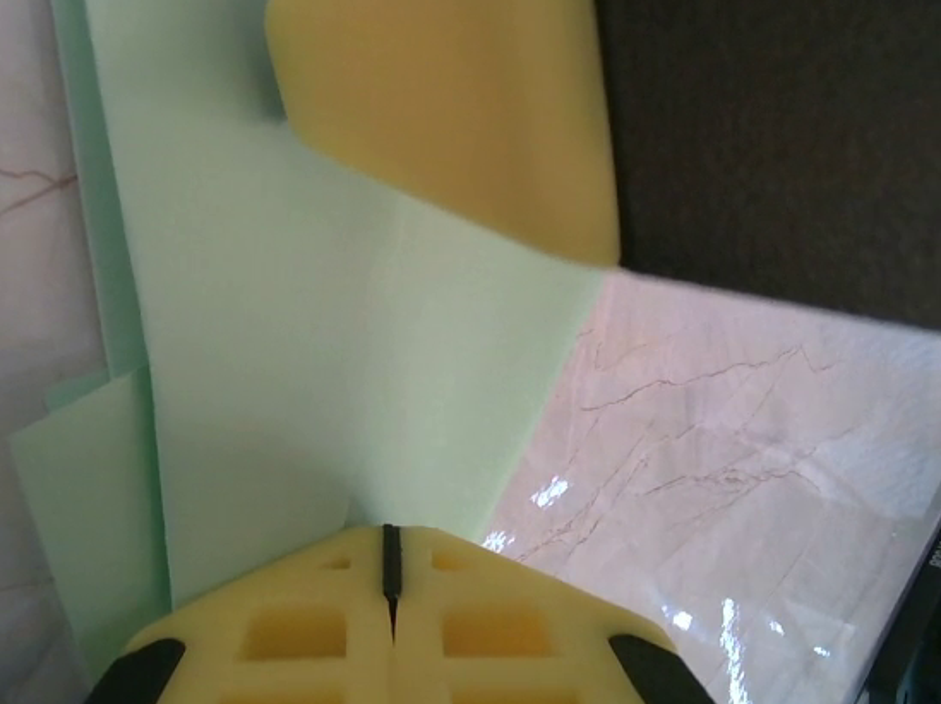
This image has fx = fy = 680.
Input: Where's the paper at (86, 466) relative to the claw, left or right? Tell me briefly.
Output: Should be left.
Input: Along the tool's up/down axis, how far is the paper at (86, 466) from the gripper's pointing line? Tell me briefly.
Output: 2.8 cm up in the wrist view.
